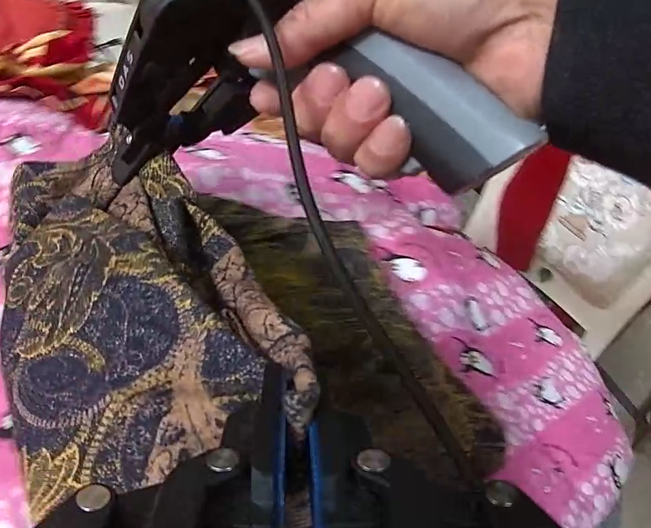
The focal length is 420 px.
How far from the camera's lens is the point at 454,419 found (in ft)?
0.854

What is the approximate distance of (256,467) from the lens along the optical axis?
7.5 cm

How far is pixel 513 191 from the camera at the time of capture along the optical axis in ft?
2.289

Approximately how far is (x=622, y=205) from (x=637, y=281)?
13.8 centimetres

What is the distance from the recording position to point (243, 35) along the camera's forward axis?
150 millimetres

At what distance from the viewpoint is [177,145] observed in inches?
8.95

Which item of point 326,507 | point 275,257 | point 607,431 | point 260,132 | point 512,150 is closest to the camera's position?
point 326,507

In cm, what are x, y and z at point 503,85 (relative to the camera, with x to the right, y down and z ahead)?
(6.0, -5.9, 12.0)

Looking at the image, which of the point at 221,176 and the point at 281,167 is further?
the point at 281,167

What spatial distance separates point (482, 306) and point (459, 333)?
0.108m

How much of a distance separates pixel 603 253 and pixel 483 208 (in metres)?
0.249

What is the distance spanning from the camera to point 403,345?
30.6 cm

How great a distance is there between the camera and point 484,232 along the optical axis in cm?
75.1

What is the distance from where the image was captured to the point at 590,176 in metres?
0.619

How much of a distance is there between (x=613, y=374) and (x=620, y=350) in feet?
0.387

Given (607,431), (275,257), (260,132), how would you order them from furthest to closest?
(260,132)
(607,431)
(275,257)

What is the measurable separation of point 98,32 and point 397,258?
2.389 feet

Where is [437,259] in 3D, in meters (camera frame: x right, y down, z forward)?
(0.129, -0.005, 0.467)

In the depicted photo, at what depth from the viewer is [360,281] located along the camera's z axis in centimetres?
35.7

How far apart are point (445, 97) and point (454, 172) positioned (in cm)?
2.5

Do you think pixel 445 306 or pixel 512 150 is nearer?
pixel 512 150

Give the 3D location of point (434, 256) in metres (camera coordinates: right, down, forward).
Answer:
(0.125, -0.009, 0.468)

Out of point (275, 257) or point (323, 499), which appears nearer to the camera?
point (323, 499)
